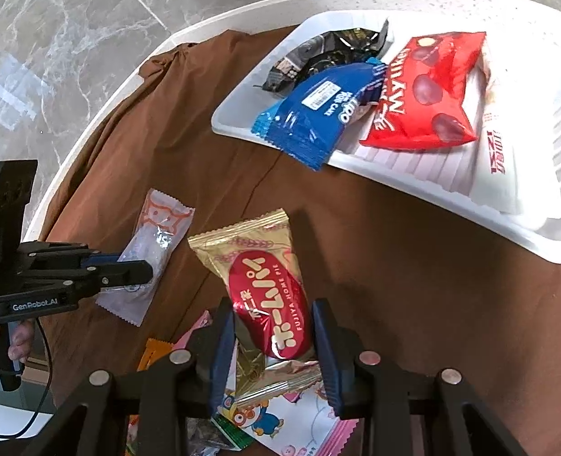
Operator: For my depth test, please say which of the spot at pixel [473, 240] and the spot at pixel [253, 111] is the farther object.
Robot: the spot at pixel [253, 111]
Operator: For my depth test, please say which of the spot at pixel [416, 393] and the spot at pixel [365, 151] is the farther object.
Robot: the spot at pixel [365, 151]
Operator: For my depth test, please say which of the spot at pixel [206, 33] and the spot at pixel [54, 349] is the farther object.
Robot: the spot at pixel [206, 33]
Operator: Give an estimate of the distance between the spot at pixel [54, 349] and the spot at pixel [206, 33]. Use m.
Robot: ~0.568 m
